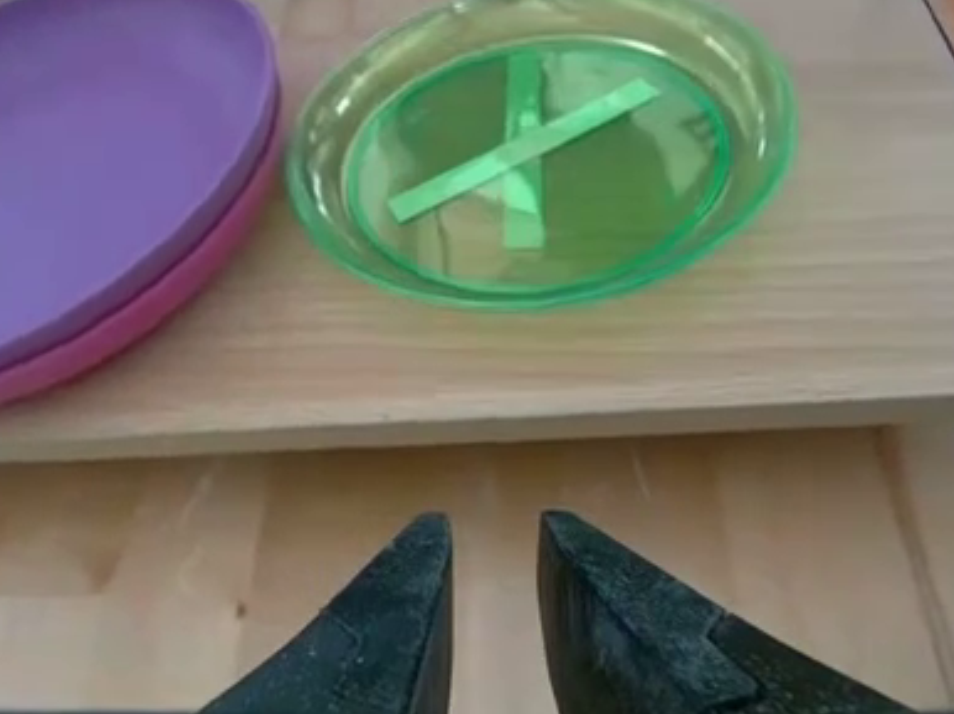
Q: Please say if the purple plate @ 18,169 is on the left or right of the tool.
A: Left
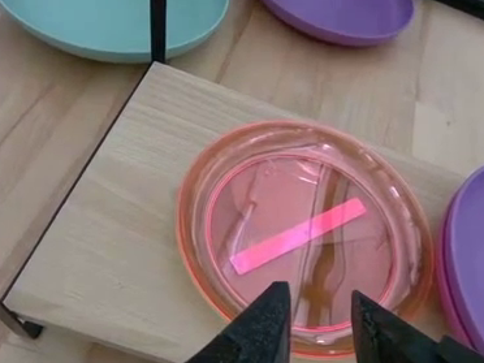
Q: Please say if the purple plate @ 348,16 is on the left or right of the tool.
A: Right
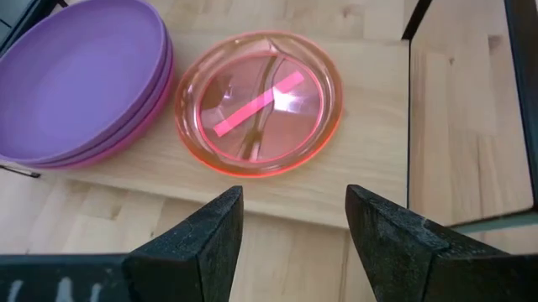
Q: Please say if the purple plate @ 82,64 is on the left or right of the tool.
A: Left
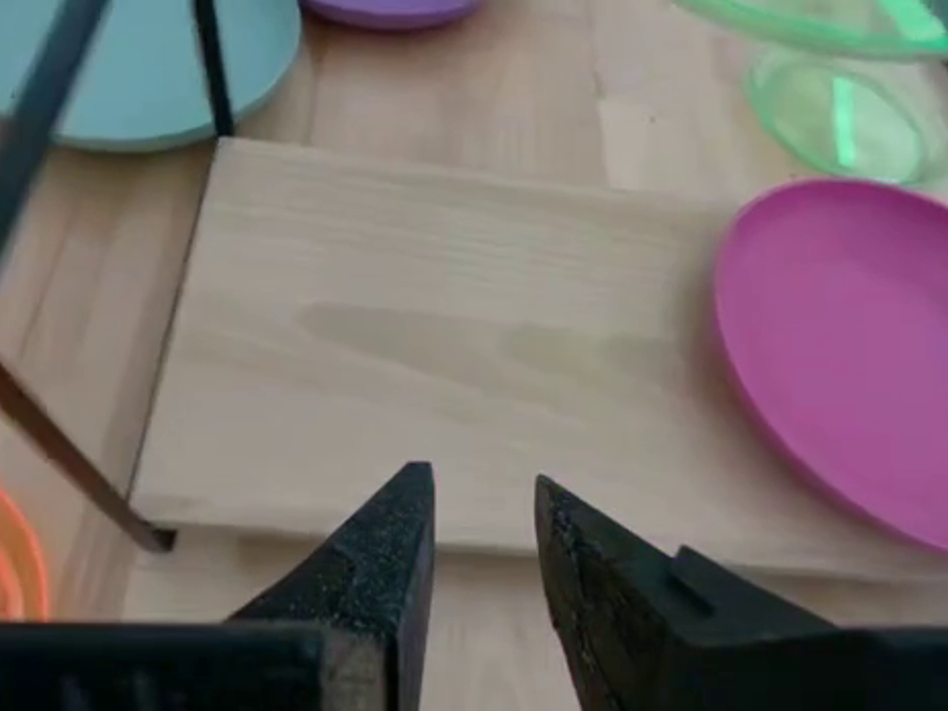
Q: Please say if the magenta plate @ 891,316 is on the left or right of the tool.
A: Right
